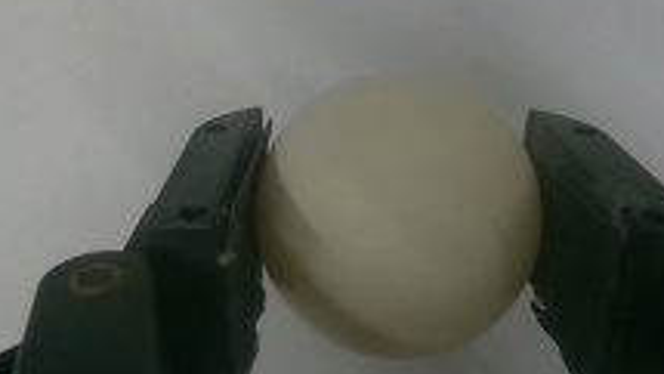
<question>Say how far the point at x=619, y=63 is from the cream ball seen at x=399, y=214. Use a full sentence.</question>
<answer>A string stretched from the point at x=619, y=63 to the cream ball seen at x=399, y=214 would measure 10.9 centimetres.</answer>
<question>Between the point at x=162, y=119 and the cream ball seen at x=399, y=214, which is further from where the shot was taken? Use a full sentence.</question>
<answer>As for the cream ball seen at x=399, y=214 and the point at x=162, y=119, the farther away is the point at x=162, y=119.</answer>
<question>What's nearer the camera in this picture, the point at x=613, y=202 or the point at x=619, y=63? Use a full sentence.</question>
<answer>Weighing the point at x=613, y=202 against the point at x=619, y=63 for camera distance, the nearer is the point at x=613, y=202.</answer>
